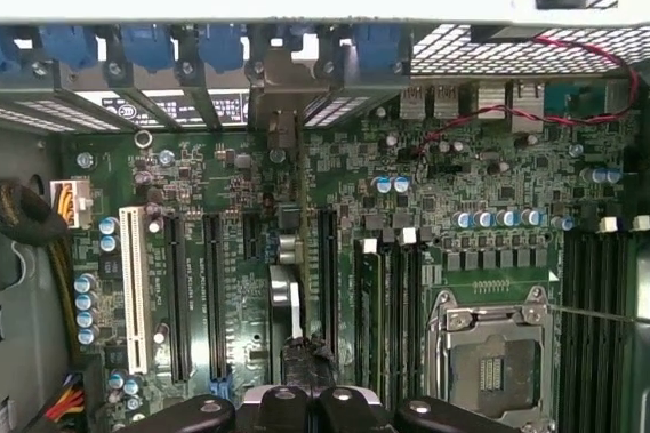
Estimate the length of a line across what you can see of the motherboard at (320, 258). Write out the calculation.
Real size ≈ 31.2 cm
Edges: (73, 248), (626, 271)
Size in pixels = √((626 − 73)² + (271 − 248)²) = 553 px
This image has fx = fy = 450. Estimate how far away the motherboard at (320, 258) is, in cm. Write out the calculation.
Distance from the camera = focal length × real size / size in pixels = 450 × 31.2 / 553 = 25.4 cm
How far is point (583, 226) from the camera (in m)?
0.25
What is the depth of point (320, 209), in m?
0.24
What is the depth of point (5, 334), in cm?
18.4
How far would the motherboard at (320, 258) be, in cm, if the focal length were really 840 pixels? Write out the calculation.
Distance from the camera = focal length × real size / size in pixels = 840 × 31.2 / 553 = 47.4 cm
